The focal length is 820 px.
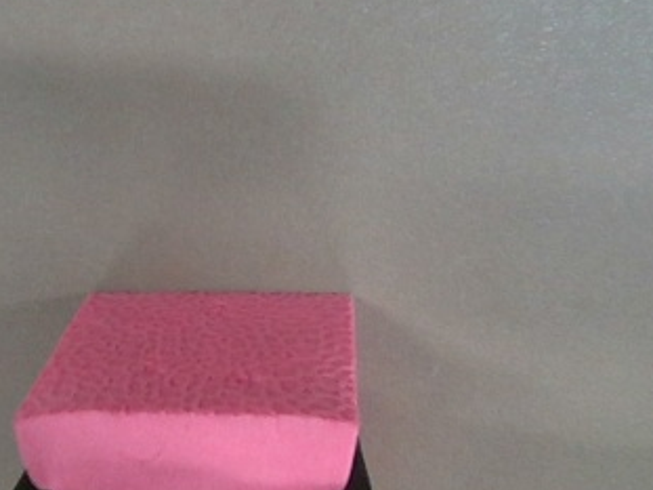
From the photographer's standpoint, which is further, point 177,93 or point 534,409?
point 534,409

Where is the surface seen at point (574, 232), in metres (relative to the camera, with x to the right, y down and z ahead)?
(0.053, -0.003, 0.182)

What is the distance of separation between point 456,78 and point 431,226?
1.27 inches

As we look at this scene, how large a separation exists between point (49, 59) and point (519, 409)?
131mm

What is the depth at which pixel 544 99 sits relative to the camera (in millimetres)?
174

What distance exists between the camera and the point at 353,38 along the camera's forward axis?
0.170 meters

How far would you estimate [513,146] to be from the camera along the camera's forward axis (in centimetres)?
17.6

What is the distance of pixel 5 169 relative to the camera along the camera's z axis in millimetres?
175

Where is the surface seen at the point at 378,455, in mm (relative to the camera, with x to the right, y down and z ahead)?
(12, 48, 194)

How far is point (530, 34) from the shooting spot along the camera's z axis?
17.0 centimetres

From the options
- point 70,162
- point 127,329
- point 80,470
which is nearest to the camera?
point 80,470

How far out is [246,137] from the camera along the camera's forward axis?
0.174m

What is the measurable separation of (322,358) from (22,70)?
3.55 inches

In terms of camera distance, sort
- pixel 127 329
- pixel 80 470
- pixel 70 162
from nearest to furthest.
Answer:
pixel 80 470, pixel 127 329, pixel 70 162

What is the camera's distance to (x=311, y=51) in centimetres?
17.0

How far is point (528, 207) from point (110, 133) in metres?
0.092

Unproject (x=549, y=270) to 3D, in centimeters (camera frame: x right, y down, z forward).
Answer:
(4.8, 0.5, 18.4)

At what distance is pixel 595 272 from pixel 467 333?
31 millimetres

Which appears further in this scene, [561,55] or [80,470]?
[561,55]

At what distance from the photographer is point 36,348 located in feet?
0.609

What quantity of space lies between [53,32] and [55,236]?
4.5cm

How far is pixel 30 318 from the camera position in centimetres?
18.4
